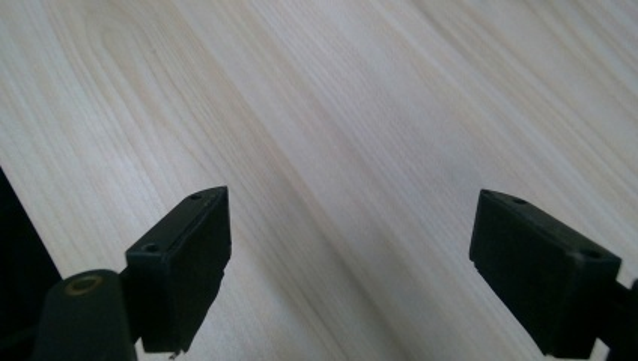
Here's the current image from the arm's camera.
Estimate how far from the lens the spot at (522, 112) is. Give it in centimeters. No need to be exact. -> 15 centimeters.
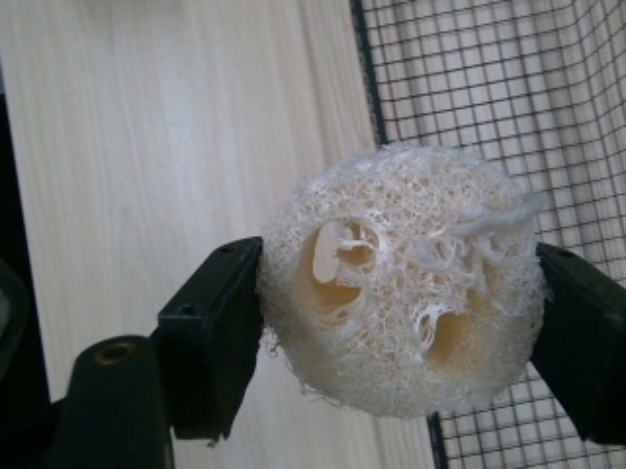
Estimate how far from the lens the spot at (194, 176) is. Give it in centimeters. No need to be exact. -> 29 centimeters.
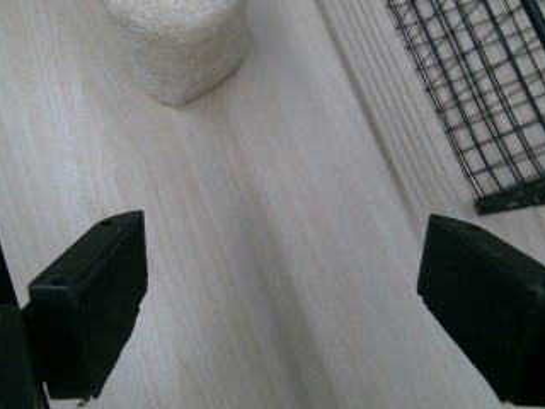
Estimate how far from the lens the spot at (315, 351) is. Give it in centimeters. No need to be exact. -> 19 centimeters.
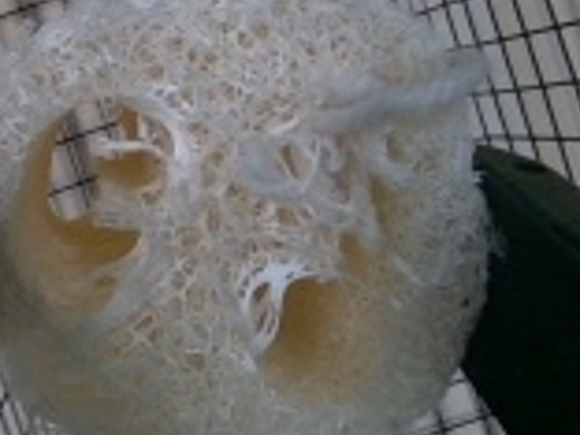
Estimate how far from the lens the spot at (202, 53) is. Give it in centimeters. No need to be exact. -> 7 centimeters.
